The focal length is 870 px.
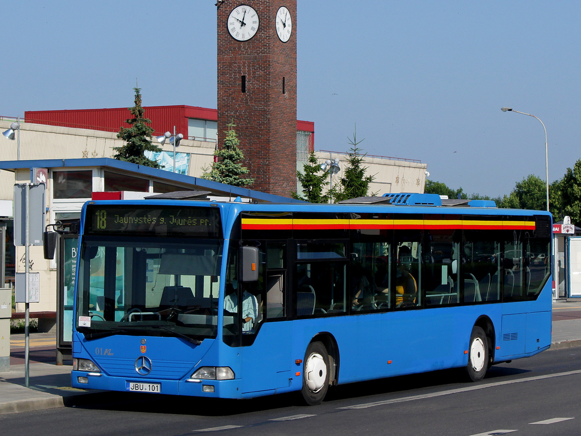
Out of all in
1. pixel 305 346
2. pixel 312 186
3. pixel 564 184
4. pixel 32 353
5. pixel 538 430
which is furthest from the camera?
pixel 564 184

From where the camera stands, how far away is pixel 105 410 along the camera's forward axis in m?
10.8

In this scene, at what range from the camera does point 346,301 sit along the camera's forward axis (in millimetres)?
11339

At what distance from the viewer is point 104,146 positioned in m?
51.7

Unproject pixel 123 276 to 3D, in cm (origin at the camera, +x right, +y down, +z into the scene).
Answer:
(-194, 67, 1013)

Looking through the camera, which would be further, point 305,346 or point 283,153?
point 283,153

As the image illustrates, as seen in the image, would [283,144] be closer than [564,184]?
Yes

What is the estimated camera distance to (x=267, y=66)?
38.8 metres

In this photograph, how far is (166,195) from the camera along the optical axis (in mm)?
10885

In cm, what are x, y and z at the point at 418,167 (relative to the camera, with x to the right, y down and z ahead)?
(1129, -445, 7704)

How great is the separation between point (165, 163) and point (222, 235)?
43612 millimetres

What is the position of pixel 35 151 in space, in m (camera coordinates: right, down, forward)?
(-14.12, -3.66, 48.20)

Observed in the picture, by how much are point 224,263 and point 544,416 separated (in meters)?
4.11

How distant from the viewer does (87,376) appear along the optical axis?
33.8 ft

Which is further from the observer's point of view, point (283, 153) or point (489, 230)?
point (283, 153)

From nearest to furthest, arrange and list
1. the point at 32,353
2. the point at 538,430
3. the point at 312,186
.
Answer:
1. the point at 538,430
2. the point at 32,353
3. the point at 312,186

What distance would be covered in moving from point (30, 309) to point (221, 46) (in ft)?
73.2

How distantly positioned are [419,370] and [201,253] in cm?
438

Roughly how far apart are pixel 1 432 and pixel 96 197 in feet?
21.5

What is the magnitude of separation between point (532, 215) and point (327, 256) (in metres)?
5.42

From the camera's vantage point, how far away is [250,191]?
2362cm

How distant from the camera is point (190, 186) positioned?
21.7 m

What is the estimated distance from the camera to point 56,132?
49080 millimetres
